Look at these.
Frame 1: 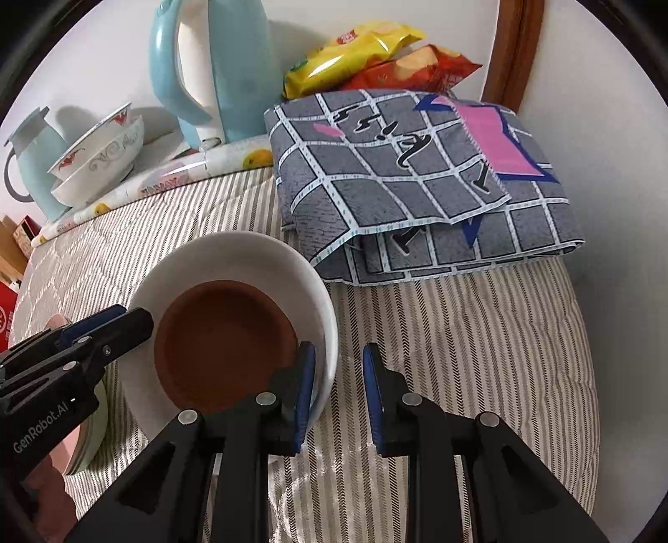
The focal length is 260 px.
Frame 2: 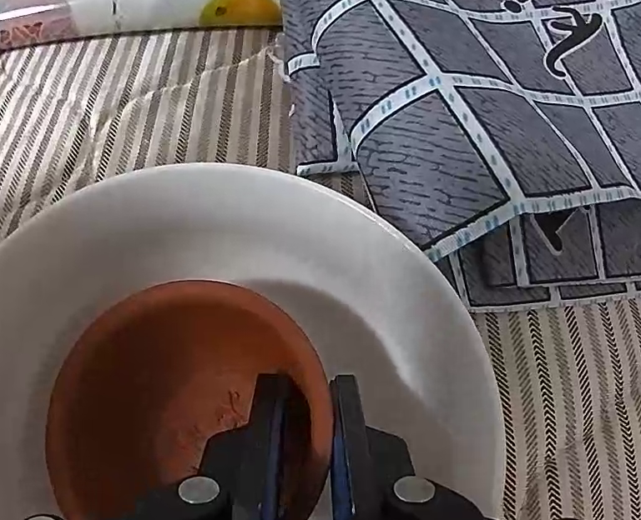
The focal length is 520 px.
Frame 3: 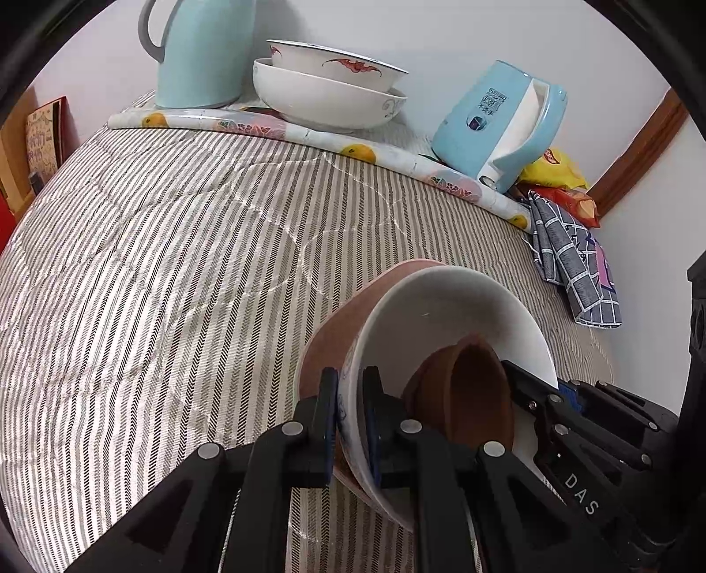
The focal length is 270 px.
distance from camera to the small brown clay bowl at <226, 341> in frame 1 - 11.4 cm.
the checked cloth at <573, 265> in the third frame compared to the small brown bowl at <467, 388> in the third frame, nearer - The small brown bowl.
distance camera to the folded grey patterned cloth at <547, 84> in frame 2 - 16.3 cm.
